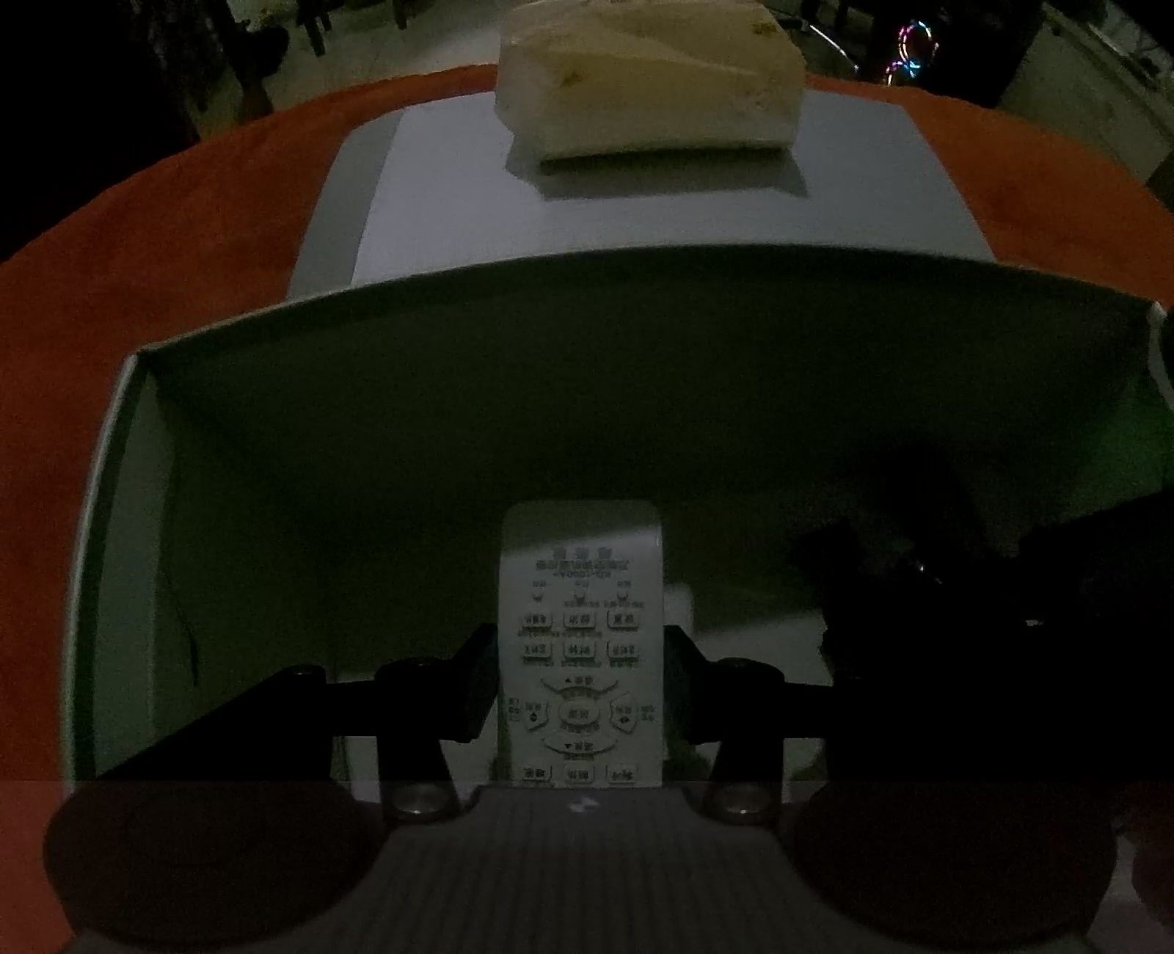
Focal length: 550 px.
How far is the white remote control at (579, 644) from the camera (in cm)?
12.7
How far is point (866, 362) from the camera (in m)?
0.138
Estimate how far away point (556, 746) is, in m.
0.119
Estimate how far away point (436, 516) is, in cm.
18.6
